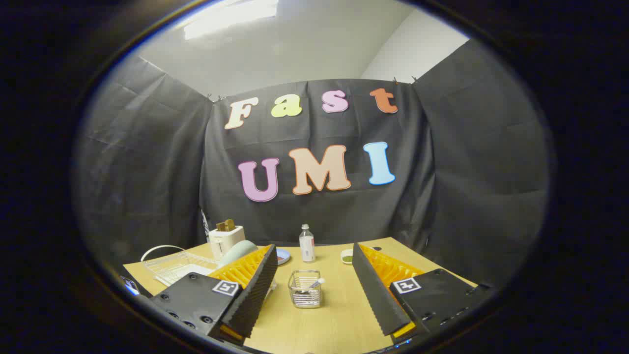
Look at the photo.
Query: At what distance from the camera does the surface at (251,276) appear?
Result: ~8.4 cm
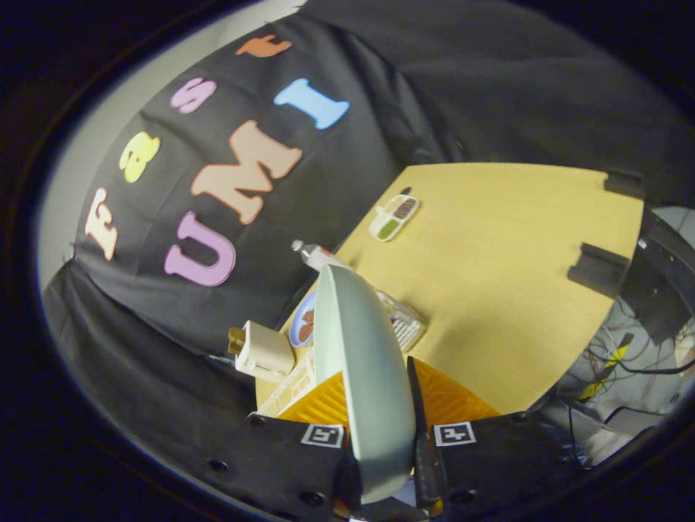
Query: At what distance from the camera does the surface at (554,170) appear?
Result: ~32.0 cm
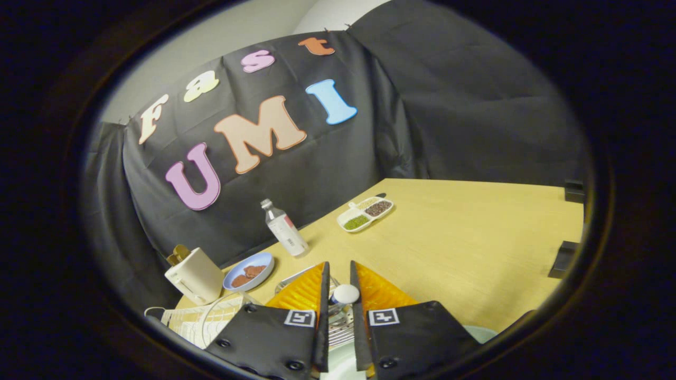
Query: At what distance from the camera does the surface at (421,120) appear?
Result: ~79.4 cm
